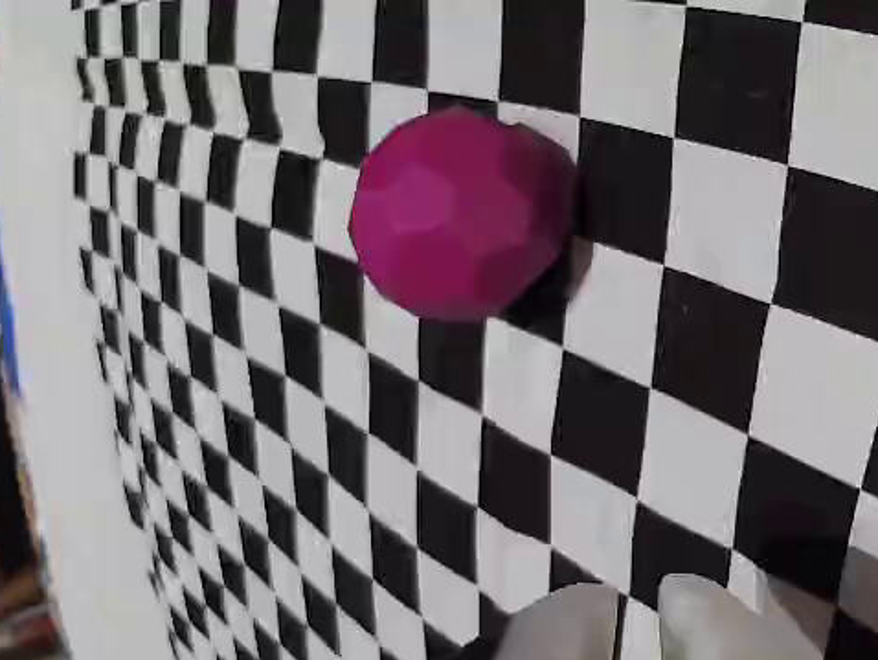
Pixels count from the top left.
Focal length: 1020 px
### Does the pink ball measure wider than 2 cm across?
yes

